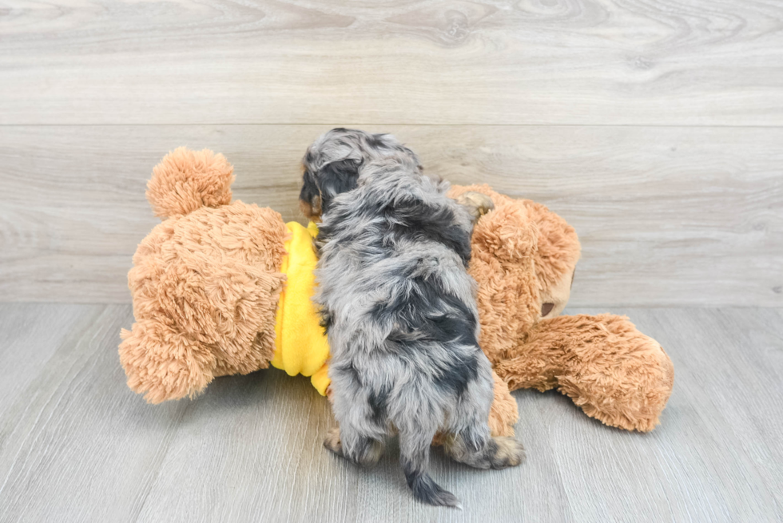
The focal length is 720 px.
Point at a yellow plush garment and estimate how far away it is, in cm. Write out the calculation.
Pixel: (300, 313)
Edge pixels: (296, 222), (321, 394)
Size in the image = sqrt((321 - 296)^2 + (394 - 222)^2) = 174 px
True size ≈ 15.5 cm
Depth = focal length * true size / size in the image = 720 * 15.5 / 174 = 64.1 cm
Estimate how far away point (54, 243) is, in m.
0.80
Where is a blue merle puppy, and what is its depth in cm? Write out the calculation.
Pixel: (399, 308)
Edge pixels: (358, 132), (444, 503)
Size in the image = sqrt((444 - 358)^2 + (503 - 132)^2) = 381 px
True size ≈ 30.0 cm
Depth = focal length * true size / size in the image = 720 * 30.0 / 381 = 56.7 cm
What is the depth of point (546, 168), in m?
0.76
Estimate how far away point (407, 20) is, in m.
0.70
